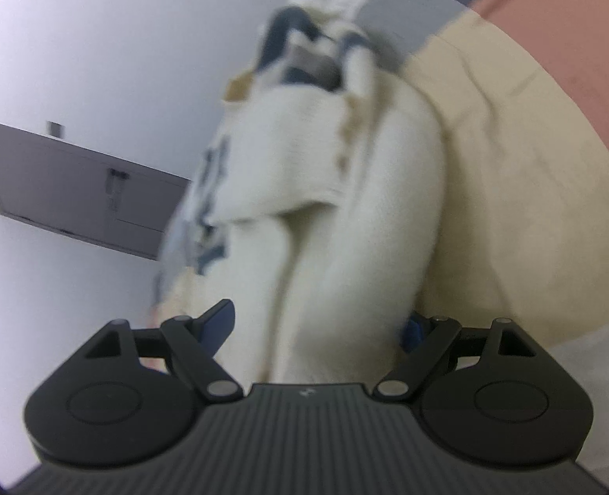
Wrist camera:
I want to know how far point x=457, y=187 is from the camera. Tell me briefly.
Around 149 millimetres.
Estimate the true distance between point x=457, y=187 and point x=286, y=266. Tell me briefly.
approx 146 millimetres
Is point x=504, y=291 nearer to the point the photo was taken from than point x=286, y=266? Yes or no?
yes
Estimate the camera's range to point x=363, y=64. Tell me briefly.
Somewhere near 196 millimetres.
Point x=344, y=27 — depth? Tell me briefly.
The depth is 242 millimetres.
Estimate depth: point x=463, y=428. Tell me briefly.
Estimated at 42 millimetres.
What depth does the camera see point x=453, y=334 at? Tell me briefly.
Maybe 82 millimetres.
